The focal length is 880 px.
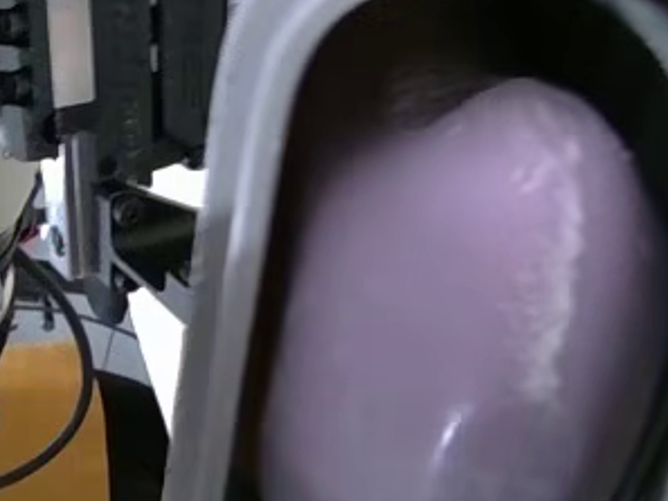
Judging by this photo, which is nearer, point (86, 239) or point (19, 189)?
point (86, 239)

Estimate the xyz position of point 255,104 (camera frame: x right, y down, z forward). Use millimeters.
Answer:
(-6, -10, 61)

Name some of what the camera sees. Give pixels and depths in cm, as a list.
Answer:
- soap [455, 376]: 5.7 cm

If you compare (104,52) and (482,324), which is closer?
(482,324)

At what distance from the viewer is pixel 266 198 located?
0.197 feet

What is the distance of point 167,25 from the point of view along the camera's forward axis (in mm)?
136

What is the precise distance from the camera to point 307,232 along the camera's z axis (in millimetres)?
63

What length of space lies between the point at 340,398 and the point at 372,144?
0.058ft

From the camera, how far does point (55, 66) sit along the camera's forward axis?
128mm

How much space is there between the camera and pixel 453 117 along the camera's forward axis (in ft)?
0.20

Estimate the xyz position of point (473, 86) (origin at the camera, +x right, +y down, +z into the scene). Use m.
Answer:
(0.010, -0.012, 0.065)

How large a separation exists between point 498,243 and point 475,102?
0.036ft

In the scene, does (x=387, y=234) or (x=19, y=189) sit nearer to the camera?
(x=387, y=234)

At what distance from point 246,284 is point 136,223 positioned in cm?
8.9

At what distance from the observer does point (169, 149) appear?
0.473ft

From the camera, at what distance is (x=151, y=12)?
0.14 metres

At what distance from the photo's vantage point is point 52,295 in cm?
34.0
